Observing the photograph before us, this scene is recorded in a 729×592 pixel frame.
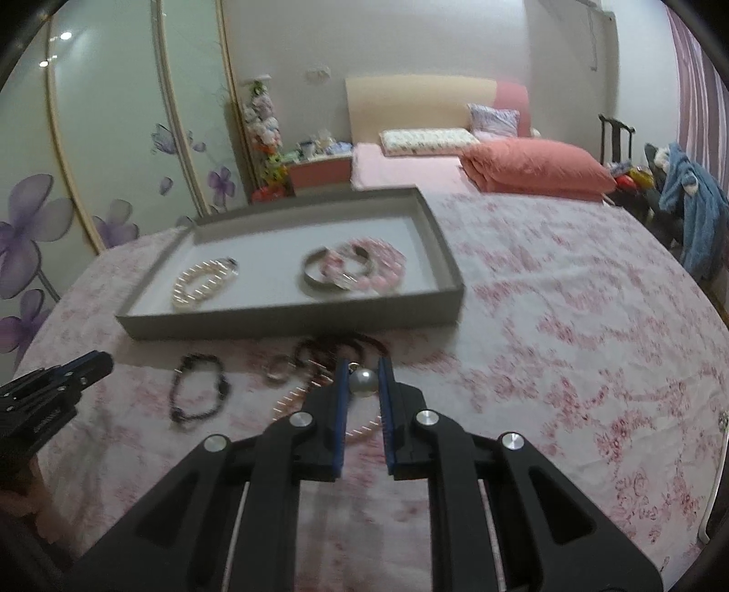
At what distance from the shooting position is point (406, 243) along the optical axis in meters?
0.291

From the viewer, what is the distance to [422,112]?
1.757m

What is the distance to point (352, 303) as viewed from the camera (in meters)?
0.184

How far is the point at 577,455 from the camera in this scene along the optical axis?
11.0 centimetres

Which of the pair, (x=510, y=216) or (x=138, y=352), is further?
(x=510, y=216)

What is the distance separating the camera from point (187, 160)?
4.014ft

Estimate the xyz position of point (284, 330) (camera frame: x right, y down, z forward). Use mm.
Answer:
(-59, 25, 203)

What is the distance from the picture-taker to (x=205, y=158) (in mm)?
1407

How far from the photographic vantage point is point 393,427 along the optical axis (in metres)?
0.073

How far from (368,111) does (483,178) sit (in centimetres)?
117.0

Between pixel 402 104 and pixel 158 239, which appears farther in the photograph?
pixel 402 104

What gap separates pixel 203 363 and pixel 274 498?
18.8cm

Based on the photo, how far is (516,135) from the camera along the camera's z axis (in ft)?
5.560

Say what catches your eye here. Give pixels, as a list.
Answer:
- silver bangle [319,273]

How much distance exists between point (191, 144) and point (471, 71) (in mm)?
2079

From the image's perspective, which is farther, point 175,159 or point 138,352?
point 175,159

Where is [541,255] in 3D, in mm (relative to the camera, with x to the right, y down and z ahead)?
(193, -45, 258)

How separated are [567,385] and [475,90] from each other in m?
2.318
